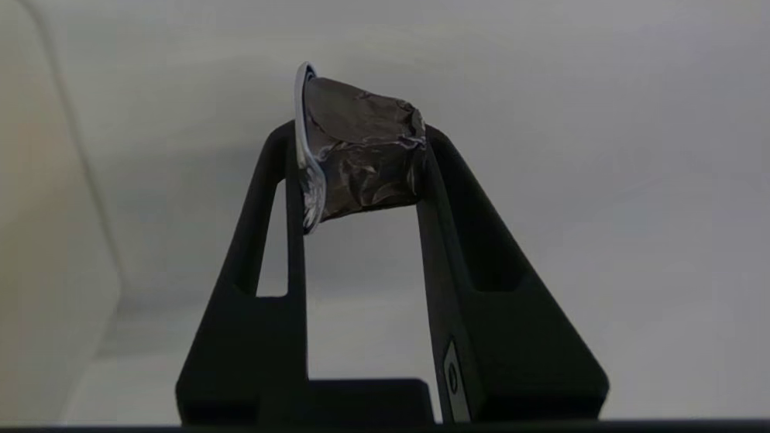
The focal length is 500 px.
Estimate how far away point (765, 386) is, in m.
0.20
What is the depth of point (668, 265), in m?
0.18
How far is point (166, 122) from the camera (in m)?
0.15
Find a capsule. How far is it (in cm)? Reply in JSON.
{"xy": [361, 158], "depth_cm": 10.1}
